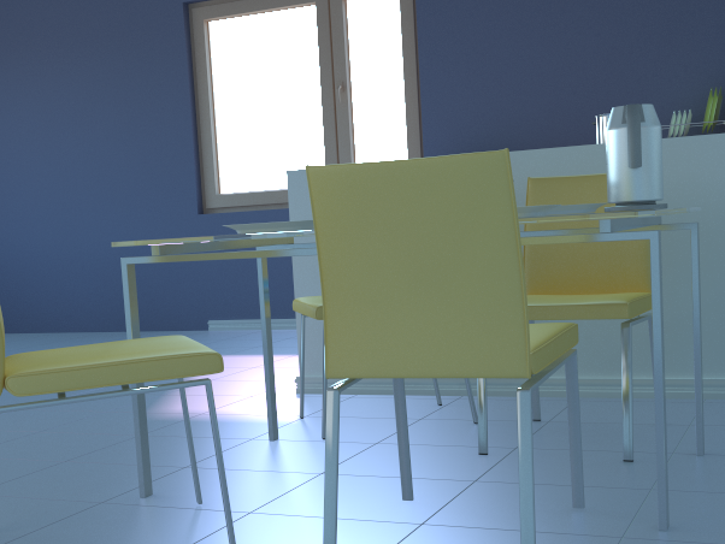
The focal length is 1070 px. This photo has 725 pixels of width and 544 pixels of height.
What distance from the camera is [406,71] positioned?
5984mm

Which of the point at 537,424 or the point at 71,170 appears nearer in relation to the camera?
the point at 537,424

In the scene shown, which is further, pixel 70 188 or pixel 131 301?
pixel 70 188

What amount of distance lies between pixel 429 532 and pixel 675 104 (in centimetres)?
389

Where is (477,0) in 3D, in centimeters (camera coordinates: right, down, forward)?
(61, -143, 575)

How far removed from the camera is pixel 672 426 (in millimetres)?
2898

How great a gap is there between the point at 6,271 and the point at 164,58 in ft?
6.09

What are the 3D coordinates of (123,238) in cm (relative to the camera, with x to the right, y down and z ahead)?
(-151, -21, 675)

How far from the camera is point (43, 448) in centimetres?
308

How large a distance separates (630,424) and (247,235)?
1014 mm

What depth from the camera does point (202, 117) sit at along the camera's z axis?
21.4ft

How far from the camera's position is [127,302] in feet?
7.87

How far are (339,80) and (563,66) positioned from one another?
4.22ft

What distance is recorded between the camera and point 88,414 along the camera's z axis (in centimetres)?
364

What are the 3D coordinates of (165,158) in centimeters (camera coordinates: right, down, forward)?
(-121, -70, 659)

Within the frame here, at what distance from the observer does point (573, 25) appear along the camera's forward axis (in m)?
5.57

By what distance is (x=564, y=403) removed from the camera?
3338 millimetres

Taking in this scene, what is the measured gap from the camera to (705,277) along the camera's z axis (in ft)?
10.7

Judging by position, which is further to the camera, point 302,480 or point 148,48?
point 148,48

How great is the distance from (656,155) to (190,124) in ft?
15.0

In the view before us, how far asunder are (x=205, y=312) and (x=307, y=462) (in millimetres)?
3949

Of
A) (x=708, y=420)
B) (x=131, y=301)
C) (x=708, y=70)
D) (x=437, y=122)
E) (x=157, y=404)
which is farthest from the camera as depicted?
(x=437, y=122)

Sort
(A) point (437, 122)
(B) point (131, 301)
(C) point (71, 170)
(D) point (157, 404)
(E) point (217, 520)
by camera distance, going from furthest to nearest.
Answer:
(C) point (71, 170)
(A) point (437, 122)
(D) point (157, 404)
(B) point (131, 301)
(E) point (217, 520)
